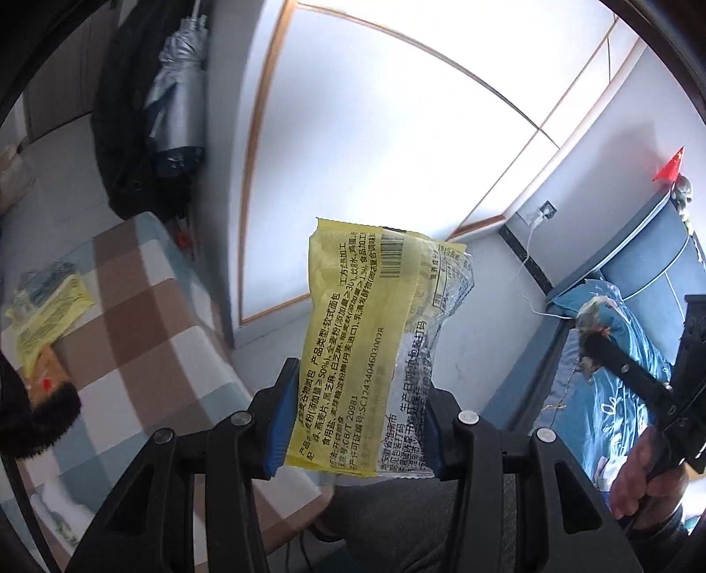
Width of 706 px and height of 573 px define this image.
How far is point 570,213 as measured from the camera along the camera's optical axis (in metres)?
1.061

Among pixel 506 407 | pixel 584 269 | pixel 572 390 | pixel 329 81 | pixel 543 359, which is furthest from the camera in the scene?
pixel 584 269

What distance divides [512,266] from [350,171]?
4.260 ft

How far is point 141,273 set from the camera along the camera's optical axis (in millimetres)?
219

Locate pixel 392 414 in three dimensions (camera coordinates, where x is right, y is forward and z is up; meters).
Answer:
(0.015, 0.092, -0.041)

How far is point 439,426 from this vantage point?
75 millimetres

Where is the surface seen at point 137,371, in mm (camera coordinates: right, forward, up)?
(-189, 179, -62)

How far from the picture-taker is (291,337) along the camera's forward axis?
2.279 feet

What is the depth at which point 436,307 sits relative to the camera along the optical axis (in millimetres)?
105

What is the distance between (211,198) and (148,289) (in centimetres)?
16.8

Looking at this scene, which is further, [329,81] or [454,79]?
[454,79]

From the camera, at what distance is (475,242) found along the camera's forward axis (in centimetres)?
127.7

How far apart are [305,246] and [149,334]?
11.63 inches

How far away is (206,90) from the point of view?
0.225 metres

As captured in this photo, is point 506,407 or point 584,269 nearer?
point 506,407

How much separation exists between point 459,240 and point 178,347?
3.560ft

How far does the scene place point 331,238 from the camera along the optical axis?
122 millimetres

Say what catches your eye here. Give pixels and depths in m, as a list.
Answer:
- checked bed cover [146, 334]: 0.196 m
- yellow bread wrapper [375, 352]: 0.098 m
